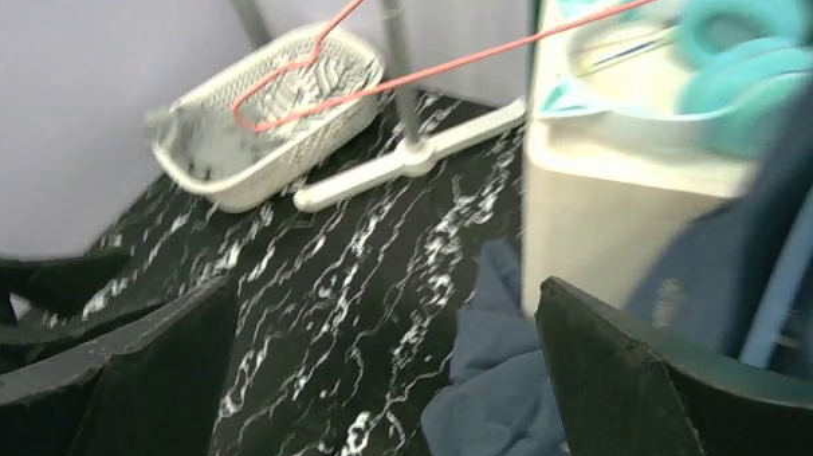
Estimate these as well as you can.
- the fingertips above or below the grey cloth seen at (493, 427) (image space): above
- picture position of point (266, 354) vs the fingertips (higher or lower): lower
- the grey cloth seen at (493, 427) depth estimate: 48.5 centimeters
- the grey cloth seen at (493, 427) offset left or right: right: 9.9 centimeters
